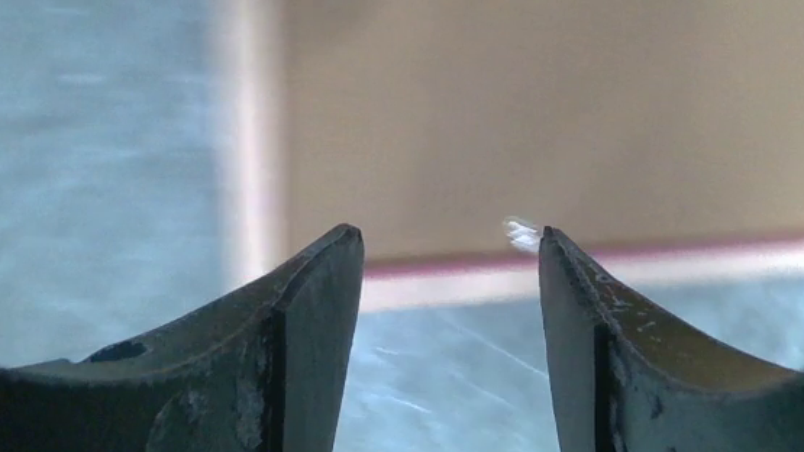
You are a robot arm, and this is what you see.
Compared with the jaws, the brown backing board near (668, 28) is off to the right.
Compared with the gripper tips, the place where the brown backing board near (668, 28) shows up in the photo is higher.
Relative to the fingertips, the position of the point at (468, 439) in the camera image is lower.
